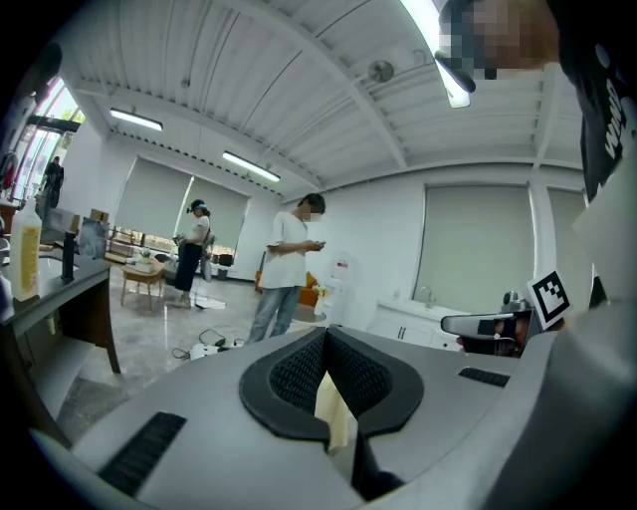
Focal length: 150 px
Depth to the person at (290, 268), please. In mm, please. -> 1183mm.
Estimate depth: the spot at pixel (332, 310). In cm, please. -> 218.3cm.
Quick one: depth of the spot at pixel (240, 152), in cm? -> 250.4cm.
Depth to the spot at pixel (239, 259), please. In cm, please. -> 389.4cm.
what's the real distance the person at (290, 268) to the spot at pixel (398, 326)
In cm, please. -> 119.9cm.
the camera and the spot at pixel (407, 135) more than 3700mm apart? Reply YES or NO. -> NO.
